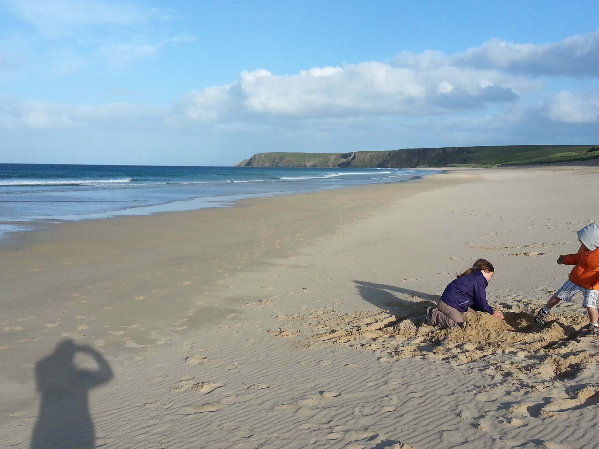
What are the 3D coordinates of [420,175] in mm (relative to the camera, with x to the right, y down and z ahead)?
(18447, -7464, 73269)

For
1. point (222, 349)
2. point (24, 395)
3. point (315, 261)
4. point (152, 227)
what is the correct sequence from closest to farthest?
point (24, 395) < point (222, 349) < point (315, 261) < point (152, 227)

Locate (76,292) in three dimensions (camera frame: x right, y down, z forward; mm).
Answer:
(-3843, 1169, 8178)

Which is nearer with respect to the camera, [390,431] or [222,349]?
[390,431]

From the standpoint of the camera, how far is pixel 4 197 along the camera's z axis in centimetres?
2968

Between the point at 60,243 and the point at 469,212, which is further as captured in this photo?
the point at 469,212

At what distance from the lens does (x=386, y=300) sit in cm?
752

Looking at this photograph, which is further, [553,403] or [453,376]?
[453,376]

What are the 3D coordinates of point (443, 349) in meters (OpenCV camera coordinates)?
(1.63, 1.42, 5.39)

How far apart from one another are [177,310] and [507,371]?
15.5 ft

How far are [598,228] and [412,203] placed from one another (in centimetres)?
1744

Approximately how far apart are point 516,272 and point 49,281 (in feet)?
28.2

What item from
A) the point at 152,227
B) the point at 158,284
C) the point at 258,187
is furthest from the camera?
the point at 258,187

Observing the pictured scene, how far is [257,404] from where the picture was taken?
440 cm

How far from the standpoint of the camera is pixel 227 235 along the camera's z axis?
46.5 feet

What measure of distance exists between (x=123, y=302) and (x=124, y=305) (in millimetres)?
134

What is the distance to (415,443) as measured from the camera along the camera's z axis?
12.0 feet

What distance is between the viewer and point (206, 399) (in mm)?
4529

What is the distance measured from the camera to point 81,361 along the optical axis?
5488mm

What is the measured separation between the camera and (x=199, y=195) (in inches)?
1306

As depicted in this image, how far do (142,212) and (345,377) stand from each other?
17.3m

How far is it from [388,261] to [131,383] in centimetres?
642

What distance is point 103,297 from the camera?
311 inches
